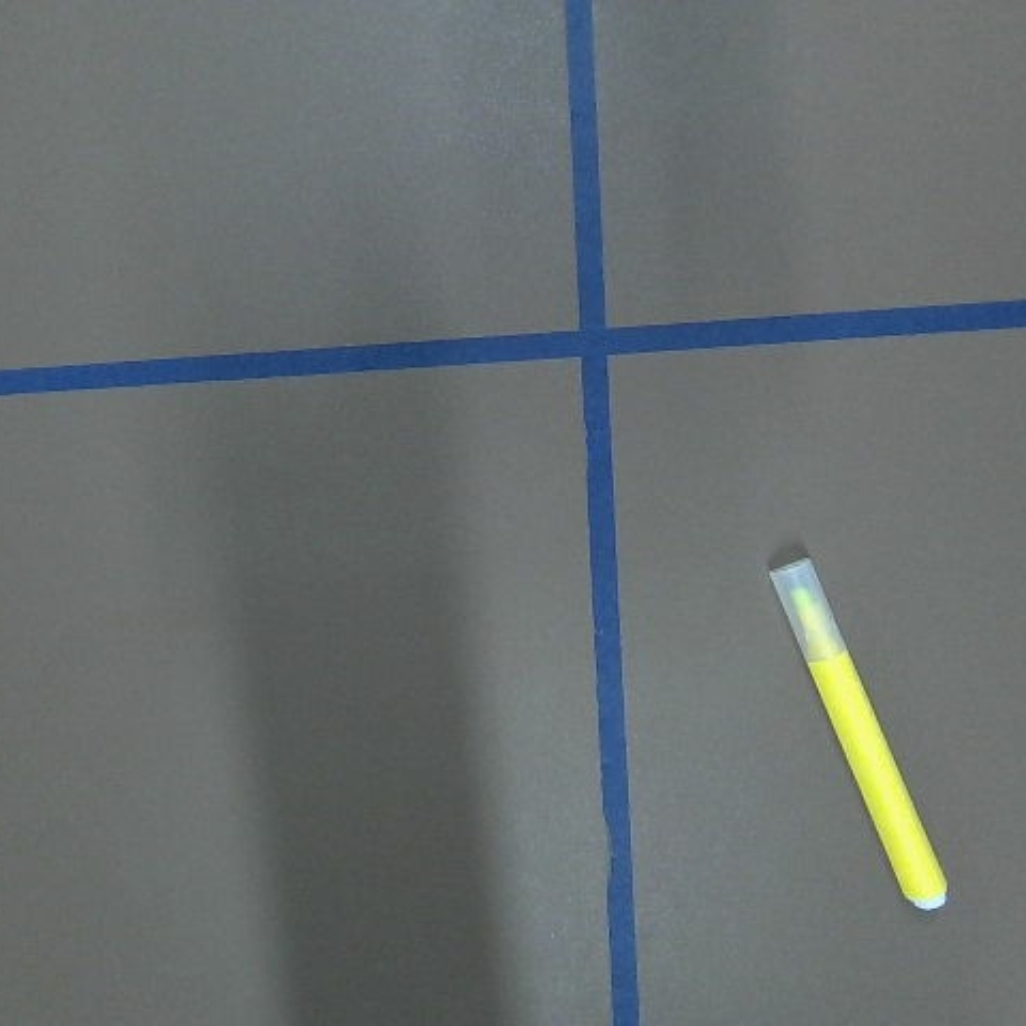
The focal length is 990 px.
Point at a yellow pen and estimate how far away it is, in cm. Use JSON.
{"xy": [890, 802], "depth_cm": 36.1}
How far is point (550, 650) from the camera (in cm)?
37.9
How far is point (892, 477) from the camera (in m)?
0.366
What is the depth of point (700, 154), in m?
0.369
